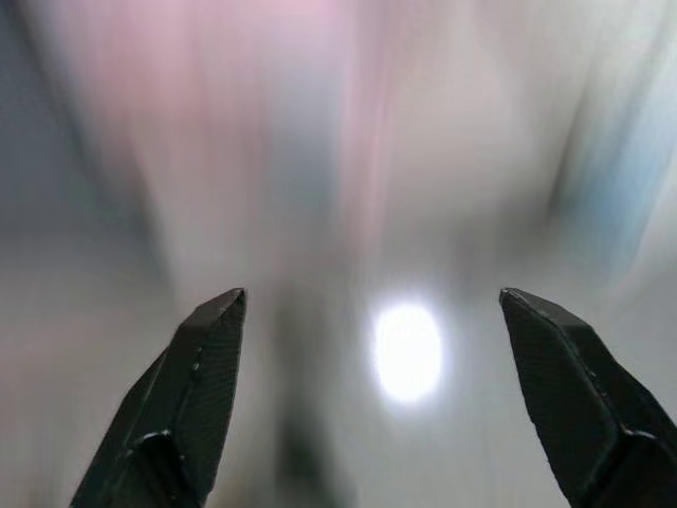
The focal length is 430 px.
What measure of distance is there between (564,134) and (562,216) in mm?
157

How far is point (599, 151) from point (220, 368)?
91.8cm

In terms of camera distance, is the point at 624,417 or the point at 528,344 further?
the point at 528,344

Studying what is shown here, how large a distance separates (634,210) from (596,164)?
4.69 inches

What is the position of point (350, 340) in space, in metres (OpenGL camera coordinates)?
(0.023, -0.180, -0.846)

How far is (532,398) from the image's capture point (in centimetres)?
9.4

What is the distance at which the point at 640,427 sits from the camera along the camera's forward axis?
0.06m

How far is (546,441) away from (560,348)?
0.02 m

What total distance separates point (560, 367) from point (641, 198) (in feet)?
3.08

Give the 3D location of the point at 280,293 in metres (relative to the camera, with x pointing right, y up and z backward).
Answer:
(-0.115, -0.088, -0.846)

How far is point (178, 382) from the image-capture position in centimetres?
7.3

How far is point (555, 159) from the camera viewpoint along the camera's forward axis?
2.715 feet

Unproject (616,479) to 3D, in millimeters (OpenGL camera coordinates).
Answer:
(44, -37, -69)

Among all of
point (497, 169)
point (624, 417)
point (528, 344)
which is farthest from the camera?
point (497, 169)

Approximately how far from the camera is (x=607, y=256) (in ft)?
2.78

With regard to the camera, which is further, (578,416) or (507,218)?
(507,218)

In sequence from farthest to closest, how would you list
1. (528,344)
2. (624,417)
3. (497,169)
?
(497,169), (528,344), (624,417)

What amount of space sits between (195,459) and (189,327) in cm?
2.3

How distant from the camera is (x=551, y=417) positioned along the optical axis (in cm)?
8.6

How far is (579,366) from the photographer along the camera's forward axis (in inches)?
2.91

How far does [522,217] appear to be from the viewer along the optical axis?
848 mm

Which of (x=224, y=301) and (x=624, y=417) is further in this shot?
(x=224, y=301)

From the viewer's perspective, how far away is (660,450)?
6.3 cm
